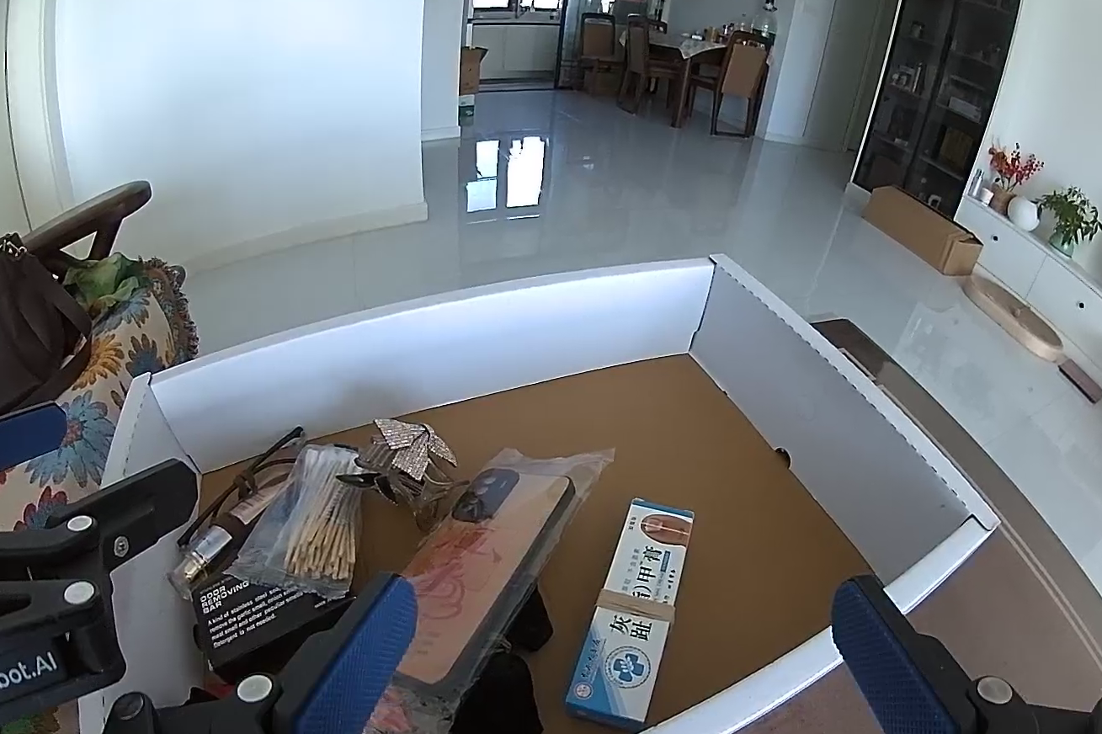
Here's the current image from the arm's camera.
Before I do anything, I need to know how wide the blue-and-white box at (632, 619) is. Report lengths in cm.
Roughly 4.0cm.
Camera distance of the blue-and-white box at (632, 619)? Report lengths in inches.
It's 10.2in away.
